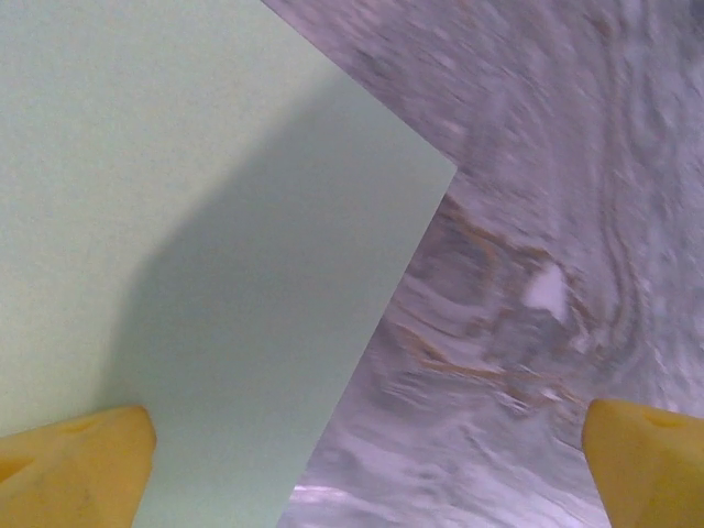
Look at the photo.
In a straight line, how far is the sheet at (187,220) from the fingertips (inches)?
2.3 inches.
